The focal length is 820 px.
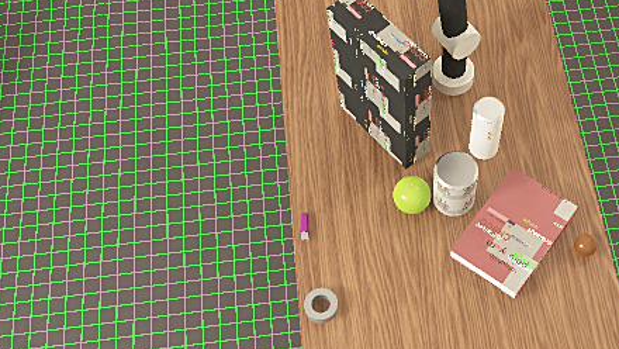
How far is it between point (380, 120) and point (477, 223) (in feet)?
0.810

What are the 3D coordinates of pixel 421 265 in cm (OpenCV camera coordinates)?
(19.3, 15.6, 139.8)

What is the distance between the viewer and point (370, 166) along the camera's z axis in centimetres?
150.2

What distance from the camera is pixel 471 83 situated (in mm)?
1552

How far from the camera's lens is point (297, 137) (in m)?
1.549

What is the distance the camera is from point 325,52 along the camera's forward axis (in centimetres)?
163.5

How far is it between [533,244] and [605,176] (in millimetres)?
859

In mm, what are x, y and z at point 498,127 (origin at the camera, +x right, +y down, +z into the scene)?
(326, -82, 1391)

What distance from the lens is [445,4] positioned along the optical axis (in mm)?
1343

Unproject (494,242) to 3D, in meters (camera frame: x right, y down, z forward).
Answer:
(0.316, 0.116, 1.371)

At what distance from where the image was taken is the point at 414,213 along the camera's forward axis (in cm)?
142.2

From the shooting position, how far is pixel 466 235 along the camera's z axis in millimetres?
1383

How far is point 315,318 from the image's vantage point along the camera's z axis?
1.355 m

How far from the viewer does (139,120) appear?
235.5cm
